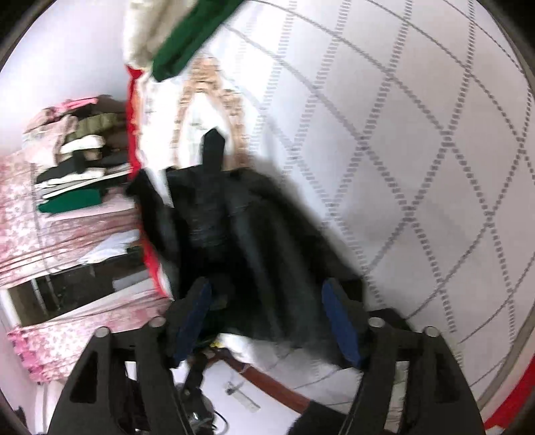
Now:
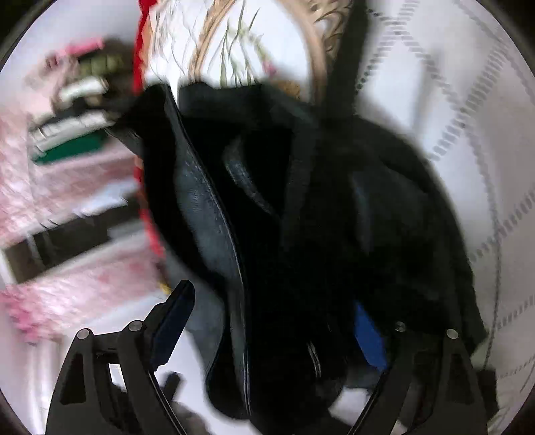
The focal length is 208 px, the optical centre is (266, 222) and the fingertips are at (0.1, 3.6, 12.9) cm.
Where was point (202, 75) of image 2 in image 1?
[179, 153]
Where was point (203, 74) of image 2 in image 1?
[179, 153]
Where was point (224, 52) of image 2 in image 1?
[189, 137]
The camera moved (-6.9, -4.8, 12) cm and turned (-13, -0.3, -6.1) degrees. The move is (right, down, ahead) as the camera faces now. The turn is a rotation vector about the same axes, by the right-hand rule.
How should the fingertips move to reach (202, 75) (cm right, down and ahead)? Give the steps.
In image 1: (179, 153)
Lens distortion: noticeable, but triangulation still works here
Without the rotation = (179, 153) rotated by (13, 0.3, 6.1) degrees = (182, 85)
Disparity in x = 182 - 202 = -20 px
Pixels from centre = 182 - 266 = -84 px
Depth = (focal length * move right - pixels from centre * move ahead) / disparity = (208 * (-6.9) - (-84) * 12) / (-20) = (-1435.2 - (-1008)) / (-20) = -427.2 / (-20) = 21.4 cm
Right of the camera: about -8.5 cm
Down from the camera: about -19.3 cm
Offset = (right, down, depth) - fingertips = (-8.5, -19.3, 21.4) - (0.1, 3.6, 12.9) = (-8.6, -22.9, 8.5) cm
If I closed now, would that point be between the fingertips? no
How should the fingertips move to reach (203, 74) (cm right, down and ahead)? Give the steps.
In image 1: (179, 153)
Lens distortion: noticeable, but triangulation still works here
Without the rotation = (179, 153) rotated by (13, 0.3, 6.1) degrees = (182, 85)
Disparity in x = 182 - 203 = -21 px
Pixels from centre = 182 - 266 = -84 px
Depth = (focal length * move right - pixels from centre * move ahead) / disparity = (208 * (-6.9) - (-84) * 12) / (-21) = (-1435.2 - (-1008)) / (-21) = -427.2 / (-21) = 20.3 cm
Right of the camera: about -7.8 cm
Down from the camera: about -18.4 cm
Offset = (right, down, depth) - fingertips = (-7.8, -18.4, 20.3) - (0.1, 3.6, 12.9) = (-7.9, -22.0, 7.4) cm
If I closed now, would that point be between the fingertips? no
